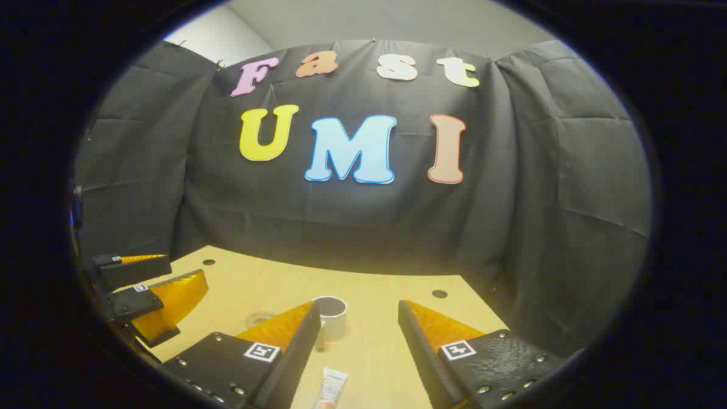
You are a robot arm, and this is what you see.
Prompt: What's the distance to the spot at column 246, row 337 from the camera position? Answer in a sentence.
Response: That's 7.0 cm.

Prompt: What's the distance to the desktop at column 257, row 281 from the camera position? Answer in a sentence.
Response: That's 52.9 cm.

Prompt: What's the distance to the spot at column 227, row 87 from the camera position? Answer in a sentence.
Response: That's 77.2 cm.

Prompt: What's the distance to the spot at column 400, row 279 from the camera position? Answer in a sentence.
Response: That's 64.9 cm.

Prompt: What's the distance to the spot at column 200, row 206 from the camera position? Answer in a sentence.
Response: That's 78.5 cm.

